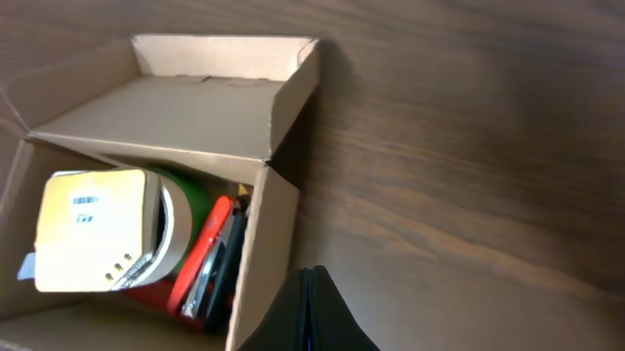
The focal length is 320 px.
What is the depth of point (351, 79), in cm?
30.1
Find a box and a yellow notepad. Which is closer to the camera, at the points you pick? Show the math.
Box: pixel (183, 102), depth ≈ 27.1 cm
Yellow notepad: pixel (94, 240), depth ≈ 19.8 cm
Comparison: 19.8 < 27.1
Closer to the camera: yellow notepad
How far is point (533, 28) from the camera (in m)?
0.279
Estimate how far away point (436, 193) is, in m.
0.265
